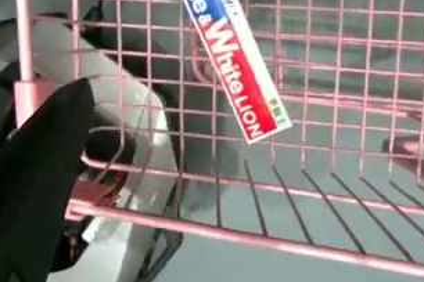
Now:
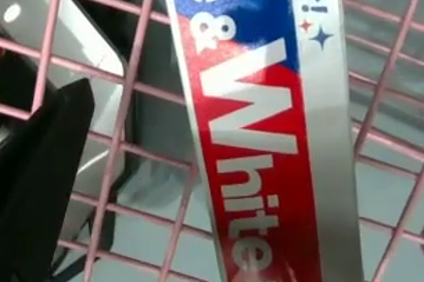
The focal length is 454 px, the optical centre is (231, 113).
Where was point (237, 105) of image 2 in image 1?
[213, 39]
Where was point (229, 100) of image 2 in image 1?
[210, 38]
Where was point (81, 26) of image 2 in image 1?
[126, 80]
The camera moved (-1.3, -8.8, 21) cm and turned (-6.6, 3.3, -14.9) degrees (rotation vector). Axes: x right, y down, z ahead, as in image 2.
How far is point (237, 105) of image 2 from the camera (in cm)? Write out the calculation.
Same point in image 1: (213, 39)
Lens distortion: small
With the camera's turn undone = (213, 39) rotated by (6.6, -3.3, 14.9) degrees = (213, -21)
Disparity in y = -21 - 105 = -126 px
Pixels from centre = -21 - 113 = -134 px
Depth = (focal length * move down - pixels from centre * move ahead) / disparity = (454 * (-8.8) - (-134) * 21) / (-126) = (-3995.2 - (-2814)) / (-126) = -1181.2 / (-126) = 9.4 cm
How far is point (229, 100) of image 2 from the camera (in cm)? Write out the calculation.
Same point in image 1: (210, 38)
Lens distortion: small
With the camera's turn undone = (210, 38) rotated by (6.6, -3.3, 14.9) degrees = (211, -23)
Disparity in y = -23 - 100 = -123 px
Pixels from centre = -23 - 113 = -136 px
Depth = (focal length * move down - pixels from centre * move ahead) / disparity = (454 * (-8.8) - (-136) * 21) / (-123) = (-3995.2 - (-2856)) / (-123) = -1139.2 / (-123) = 9.3 cm
